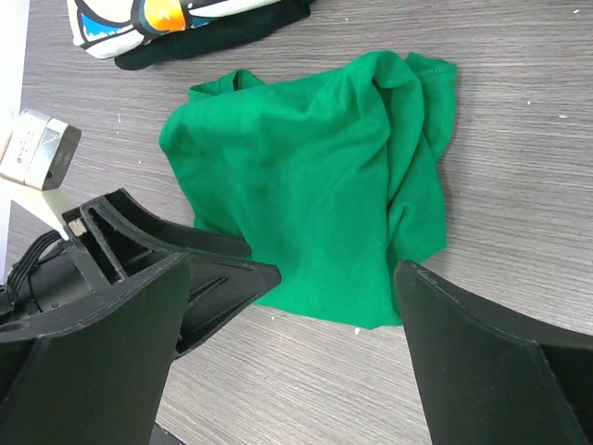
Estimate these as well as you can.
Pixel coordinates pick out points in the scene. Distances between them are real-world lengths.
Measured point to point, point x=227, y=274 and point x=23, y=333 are 158 mm apart.
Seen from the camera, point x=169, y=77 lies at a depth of 392 mm.
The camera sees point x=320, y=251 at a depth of 265 mm.
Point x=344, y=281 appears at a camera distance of 256 mm.
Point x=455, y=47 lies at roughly 255 mm from the camera.
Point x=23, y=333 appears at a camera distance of 66 mm.
